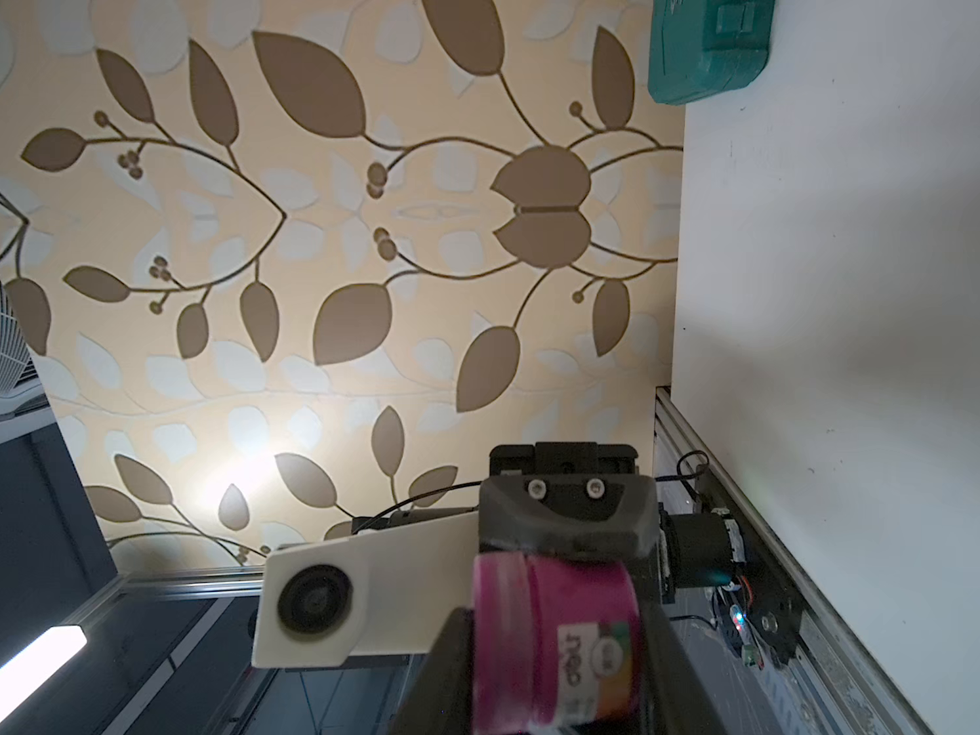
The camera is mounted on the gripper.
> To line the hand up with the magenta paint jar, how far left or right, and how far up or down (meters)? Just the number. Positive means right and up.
(0.001, 0.012)
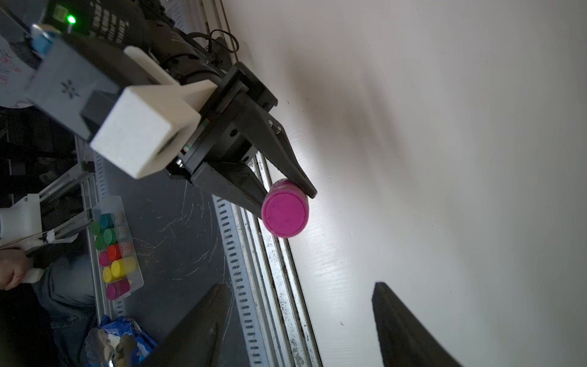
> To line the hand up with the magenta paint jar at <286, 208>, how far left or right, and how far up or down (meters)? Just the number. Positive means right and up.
(-0.007, 0.010)
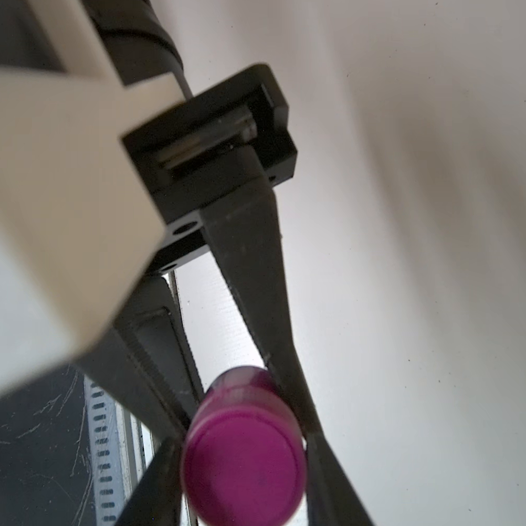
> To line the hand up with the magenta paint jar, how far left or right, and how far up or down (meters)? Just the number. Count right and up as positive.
(0.001, 0.011)
